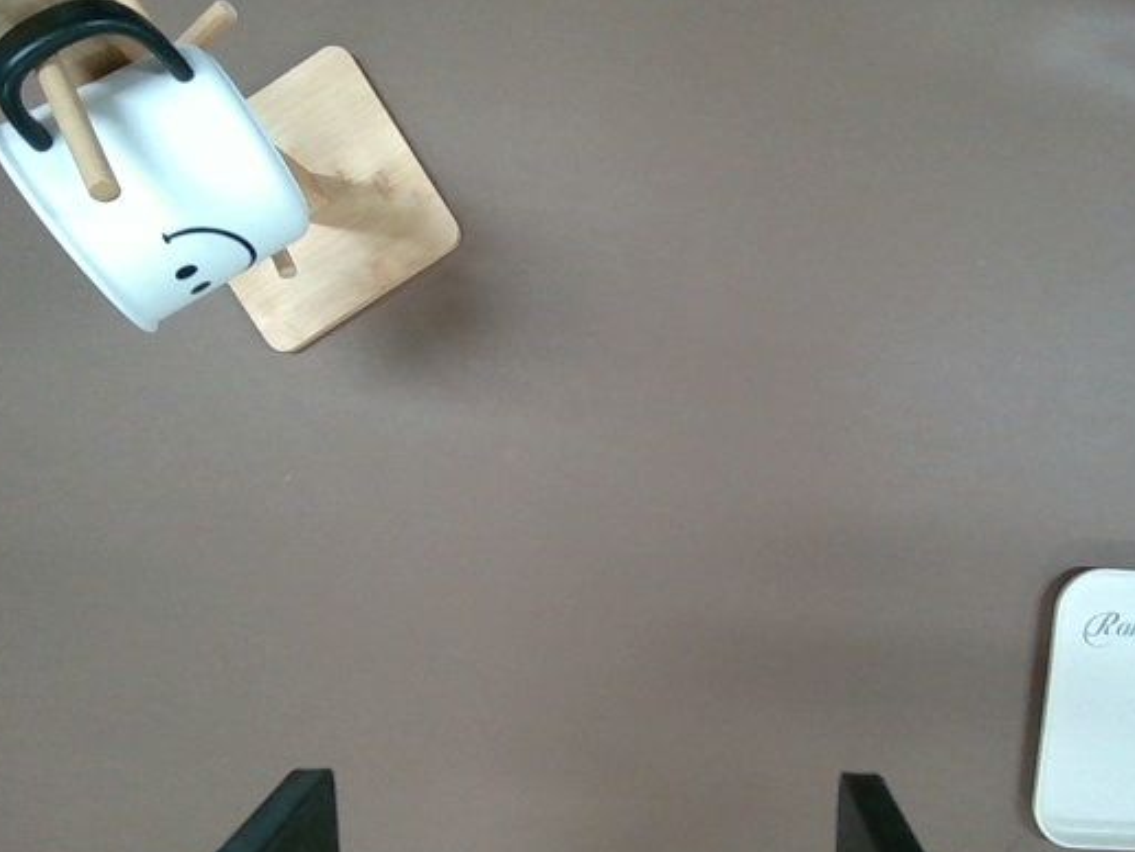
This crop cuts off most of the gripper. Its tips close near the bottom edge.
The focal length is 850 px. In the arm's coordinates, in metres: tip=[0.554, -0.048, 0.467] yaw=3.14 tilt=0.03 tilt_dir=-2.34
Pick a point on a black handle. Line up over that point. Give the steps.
Black handle: pixel (66, 25)
Where the gripper would land: (614, 539)
Gap right in the picture ≈ -0.180 m
Gap up in the picture ≈ 0.221 m
Picture right, in the arm's axes = (cos(yaw), sin(yaw)) = (cos(3.14), sin(3.14)) = (-1.000, 0.002)
Picture up, in the arm's axes = (-sin(yaw), cos(yaw)) = (-0.002, -1.000)
Move = gap right × picture right + gap up × picture up = -0.180 × (-1.000, 0.002) + 0.221 × (-0.002, -1.000) = (0.180, -0.221) m
New position = tip + move = (0.554, -0.048) + (0.180, -0.221) = (0.734, -0.269) m
Length of the move = √(0.180² + (-0.221)²) = 0.285 m
Lined up before the move (within 0.02 m)? 0.285 ≥ 0.02, so no
